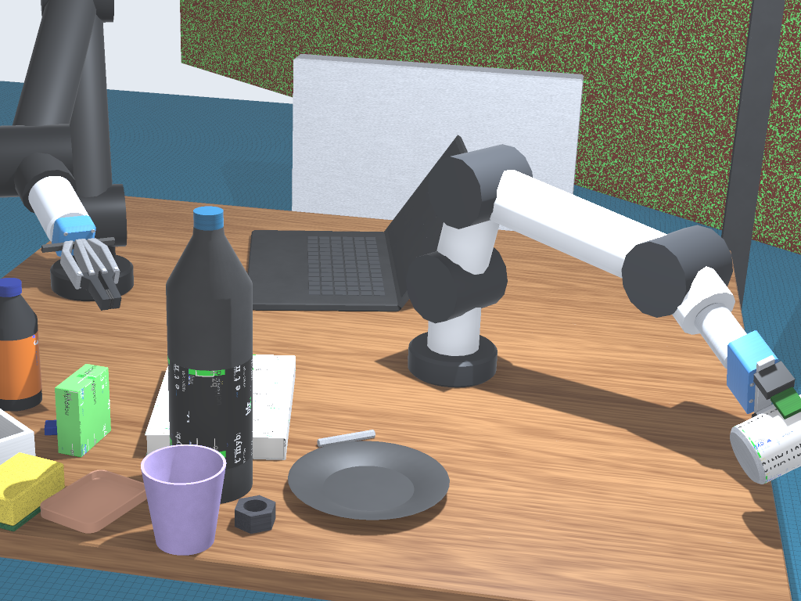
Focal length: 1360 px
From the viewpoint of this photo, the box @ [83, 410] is 1.51 m away.
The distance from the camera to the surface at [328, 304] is 1.95 m.
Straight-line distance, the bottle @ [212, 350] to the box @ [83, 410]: 0.22 m.
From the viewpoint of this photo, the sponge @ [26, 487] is 1.38 m away.
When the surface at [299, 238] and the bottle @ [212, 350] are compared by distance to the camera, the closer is the bottle @ [212, 350].
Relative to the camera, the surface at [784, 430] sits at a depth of 1.40 m.
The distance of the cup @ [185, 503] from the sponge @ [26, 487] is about 0.19 m.
